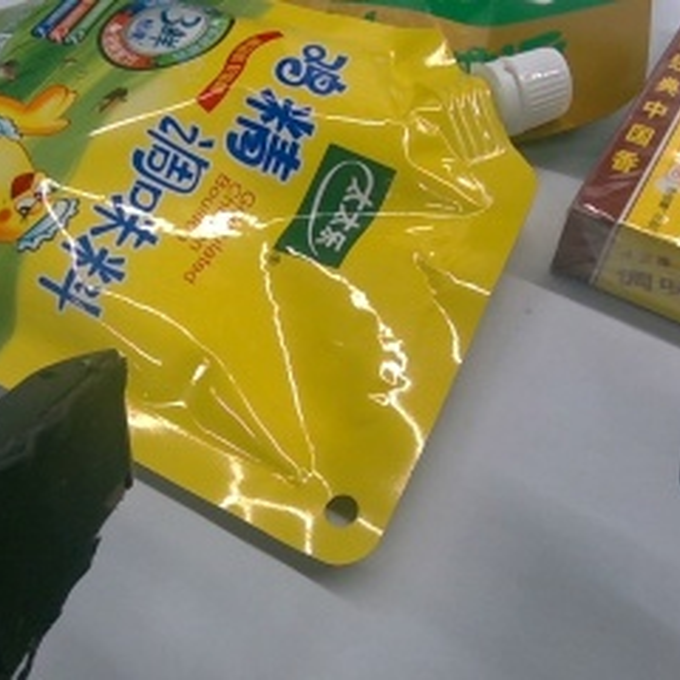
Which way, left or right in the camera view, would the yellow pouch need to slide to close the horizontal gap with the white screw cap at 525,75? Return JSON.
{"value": "right"}
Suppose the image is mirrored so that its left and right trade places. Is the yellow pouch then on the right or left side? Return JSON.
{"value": "right"}
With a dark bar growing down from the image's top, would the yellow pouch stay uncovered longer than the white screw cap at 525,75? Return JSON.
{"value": "yes"}
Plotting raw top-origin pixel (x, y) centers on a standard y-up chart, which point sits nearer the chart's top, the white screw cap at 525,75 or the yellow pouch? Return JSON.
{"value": "the yellow pouch"}
